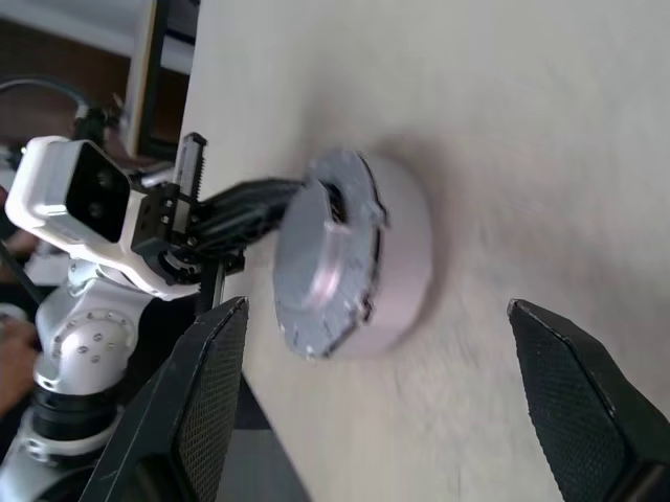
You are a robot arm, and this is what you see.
- farther of the spot at pixel (x=228, y=425) and the spot at pixel (x=422, y=82): spot at pixel (x=422, y=82)
- sensor-to-spot at pixel (x=141, y=208) distance (millimeters): 229
- the spot at pixel (x=62, y=176) z distance from camera (millimeters): 192
- the spot at pixel (x=445, y=170) observed depth (millimeters): 171
- depth at the spot at pixel (x=381, y=311) (millimeters): 155
- Distance (the spot at pixel (x=490, y=191), the spot at pixel (x=381, y=311)) (millimeters): 60
- depth to the spot at pixel (x=490, y=191) (millimeters): 152
